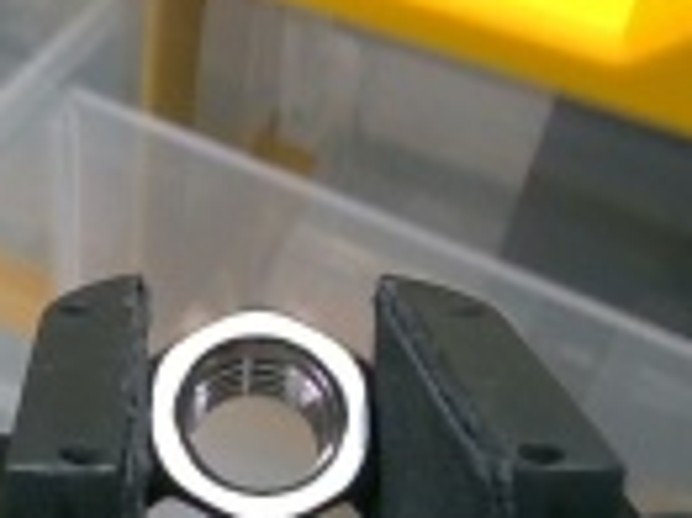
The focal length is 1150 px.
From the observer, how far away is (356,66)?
156 mm

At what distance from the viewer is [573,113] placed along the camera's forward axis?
0.497 feet

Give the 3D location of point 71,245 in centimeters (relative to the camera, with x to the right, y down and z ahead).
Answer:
(-3.7, -0.2, 15.0)

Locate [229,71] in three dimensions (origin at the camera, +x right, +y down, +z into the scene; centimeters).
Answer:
(-1.7, -2.6, 16.3)

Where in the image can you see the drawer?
(520, 277)

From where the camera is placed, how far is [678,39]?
127mm

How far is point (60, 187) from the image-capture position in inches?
5.60

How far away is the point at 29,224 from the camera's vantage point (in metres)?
0.140

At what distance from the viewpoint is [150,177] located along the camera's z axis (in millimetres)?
140

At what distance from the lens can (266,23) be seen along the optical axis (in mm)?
156

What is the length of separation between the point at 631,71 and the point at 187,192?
52 millimetres

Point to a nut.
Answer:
(256,425)

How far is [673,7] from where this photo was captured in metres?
0.130
